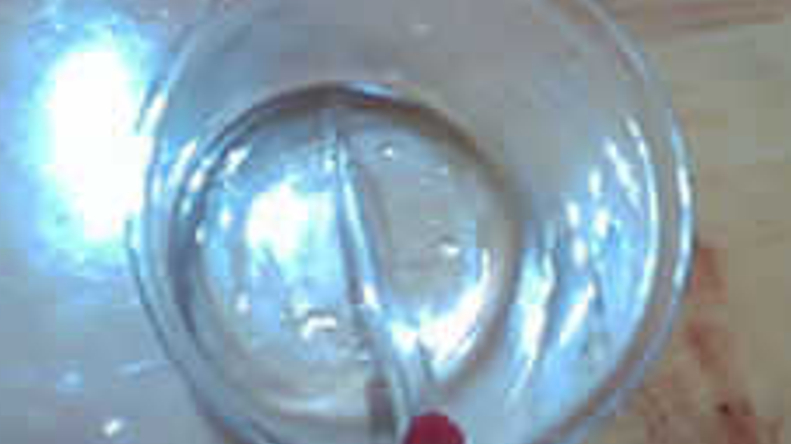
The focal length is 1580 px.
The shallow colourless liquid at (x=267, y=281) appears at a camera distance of 321 millimetres.
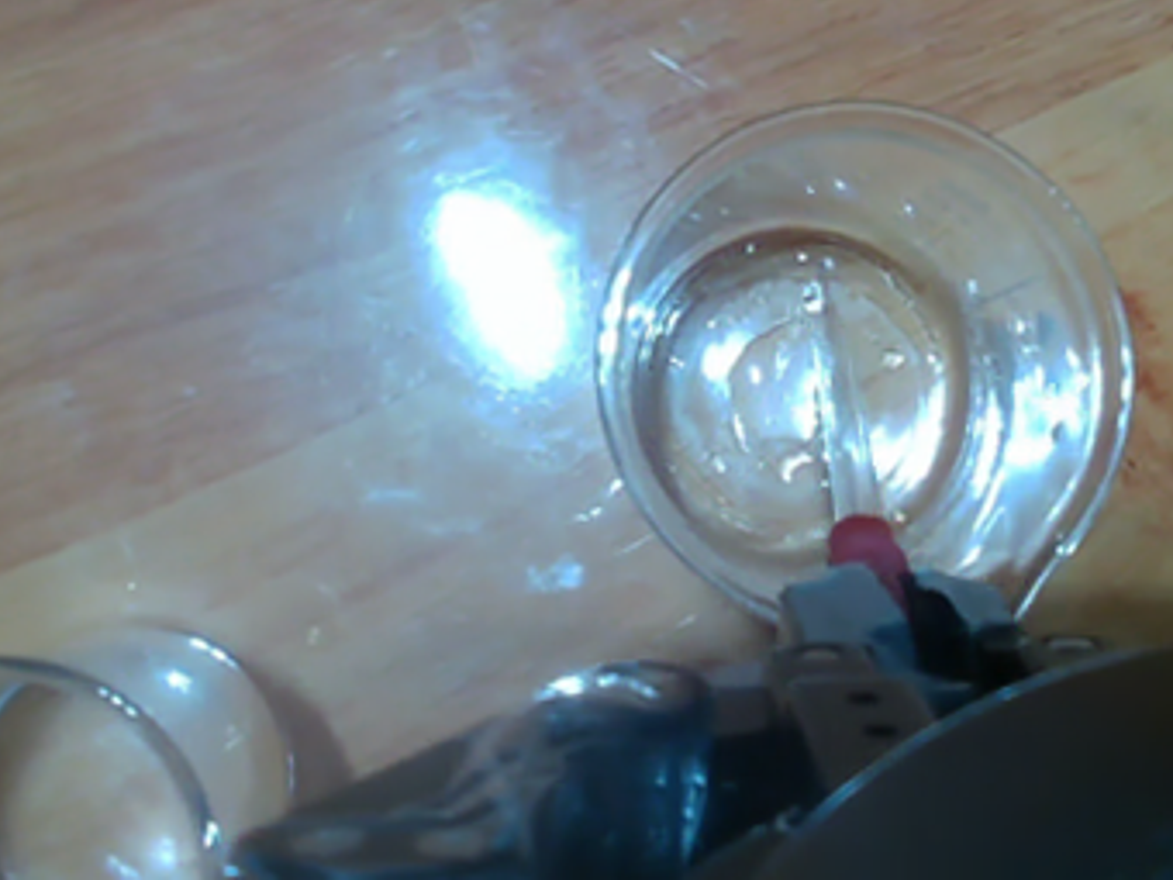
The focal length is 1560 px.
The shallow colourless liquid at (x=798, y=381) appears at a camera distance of 331 millimetres.
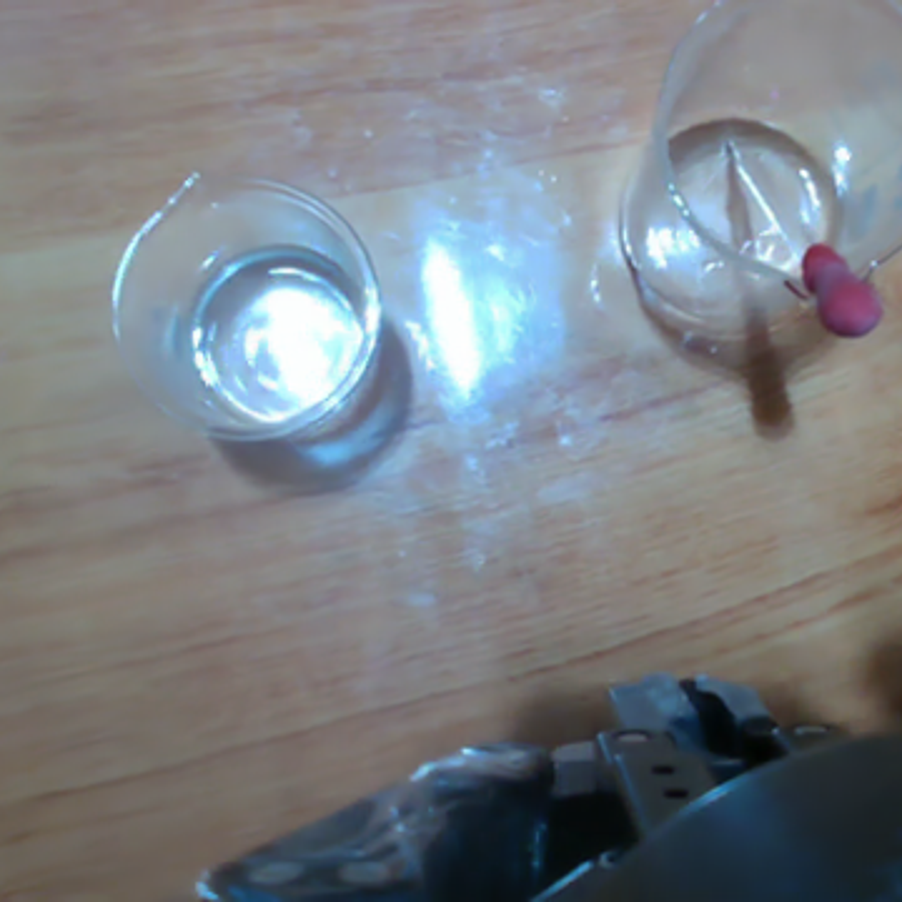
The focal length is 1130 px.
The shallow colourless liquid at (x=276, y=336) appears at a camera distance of 387 millimetres.
